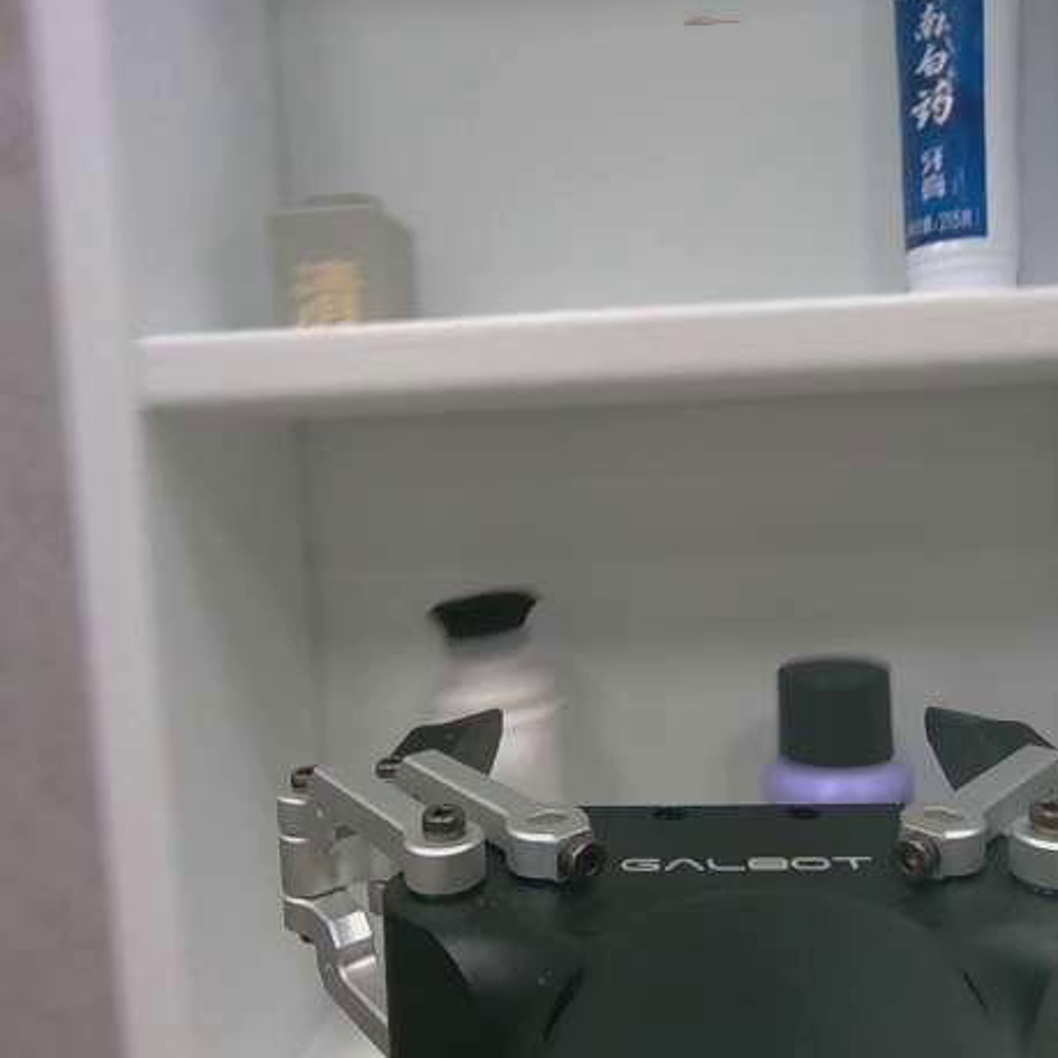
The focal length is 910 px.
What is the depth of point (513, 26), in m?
0.305
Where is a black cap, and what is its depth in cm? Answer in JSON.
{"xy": [830, 738], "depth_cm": 26.5}
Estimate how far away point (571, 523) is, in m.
0.318
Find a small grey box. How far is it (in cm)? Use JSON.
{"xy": [343, 264], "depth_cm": 26.0}
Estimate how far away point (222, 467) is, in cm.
26.3
